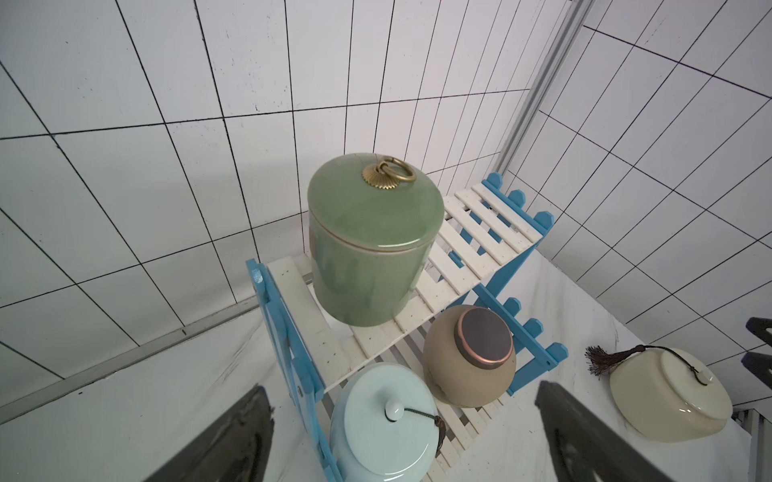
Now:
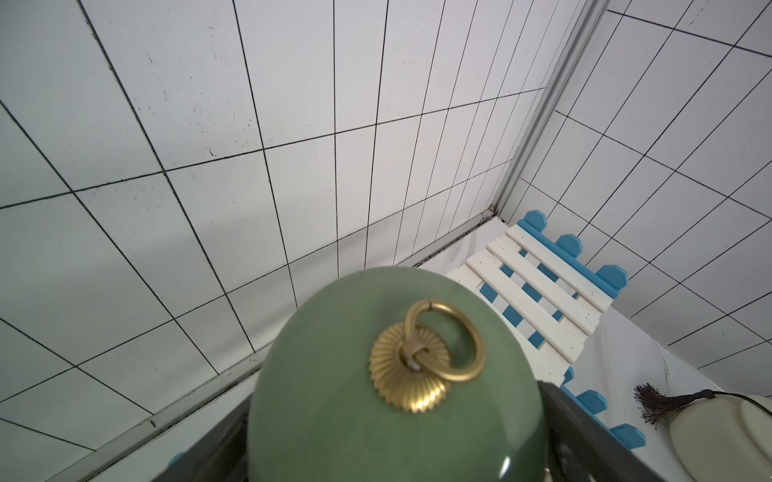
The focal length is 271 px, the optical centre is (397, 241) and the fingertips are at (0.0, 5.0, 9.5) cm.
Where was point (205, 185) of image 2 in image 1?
[249, 133]
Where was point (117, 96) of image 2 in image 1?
[203, 58]
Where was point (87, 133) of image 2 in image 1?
[182, 82]
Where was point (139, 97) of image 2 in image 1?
[216, 61]
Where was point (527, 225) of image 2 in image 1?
[488, 183]
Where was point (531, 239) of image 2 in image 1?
[489, 192]
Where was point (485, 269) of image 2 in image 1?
[451, 207]
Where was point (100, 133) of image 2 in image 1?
[189, 83]
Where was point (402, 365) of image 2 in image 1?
[377, 172]
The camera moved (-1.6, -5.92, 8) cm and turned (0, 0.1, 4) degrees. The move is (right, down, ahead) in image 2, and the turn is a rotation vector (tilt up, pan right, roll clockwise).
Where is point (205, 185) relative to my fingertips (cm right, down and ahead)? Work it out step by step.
In image 1: (249, 133)
Lens distortion: small, but non-square pixels can throw off triangulation
Depth by eye ≈ 22.6 cm
Right of the camera ≈ -16.1 cm
Down from the camera ≈ -4.4 cm
Offset = (right, down, depth) − fingertips = (-16.1, -4.4, 22.6) − (0.0, 5.0, 9.5) = (-16.1, -9.4, 13.1) cm
Would the fingertips close on that exact spot? no
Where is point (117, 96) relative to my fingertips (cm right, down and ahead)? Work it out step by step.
In image 1: (203, 58)
Lens distortion: small
With the camera's turn undone = (203, 58) rotated by (0, -0.1, -4) degrees = (190, 72)
Shift in x = 190 − 117 = 73 px
Pixels from centre = 190 − 397 = -207 px
Depth = (focal length × move right − pixels from centre × move ahead) ÷ shift = (271 × (-1.6) − (-207) × 8) ÷ 73 = (-433.6 − (-1656)) ÷ 73 = 1222.4 ÷ 73 = 16.7 cm
Right of the camera ≈ -17.4 cm
Down from the camera ≈ -8.4 cm
Offset = (right, down, depth) − fingertips = (-17.4, -8.4, 16.7) − (0.0, 5.0, 9.5) = (-17.4, -13.4, 7.2) cm
Would the fingertips close on that exact spot? no
